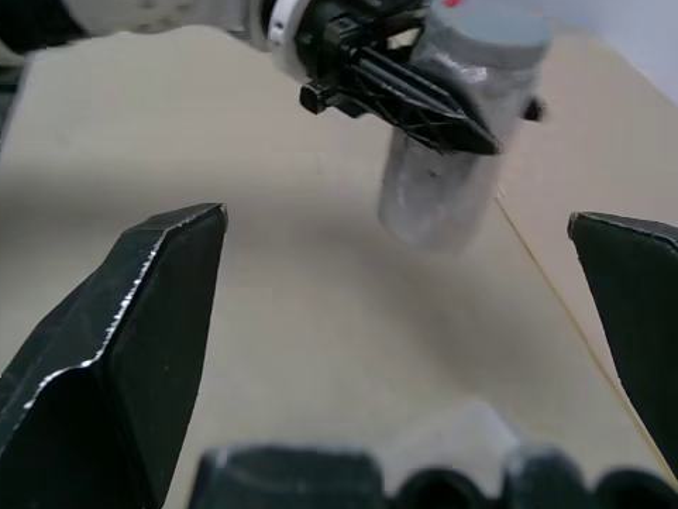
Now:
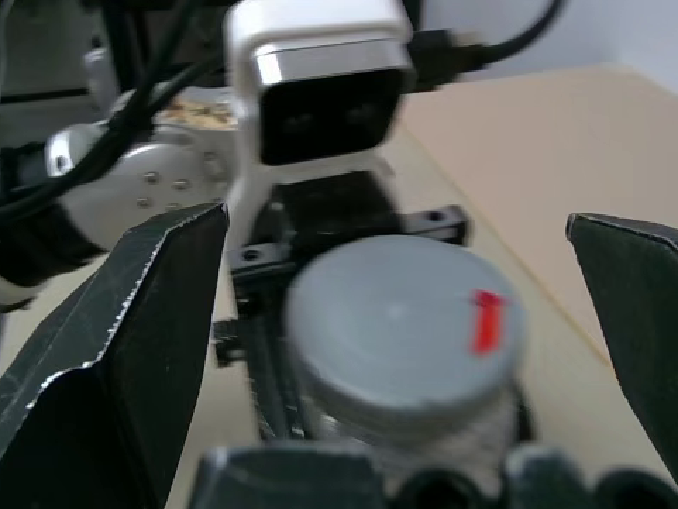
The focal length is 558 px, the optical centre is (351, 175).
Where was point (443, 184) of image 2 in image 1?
hidden
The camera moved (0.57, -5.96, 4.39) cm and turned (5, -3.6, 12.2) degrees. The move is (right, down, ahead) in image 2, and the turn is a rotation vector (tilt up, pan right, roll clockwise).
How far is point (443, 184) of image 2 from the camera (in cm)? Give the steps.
Match in image 1: hidden, so can't triangulate
Depth ≈ 55.7 cm
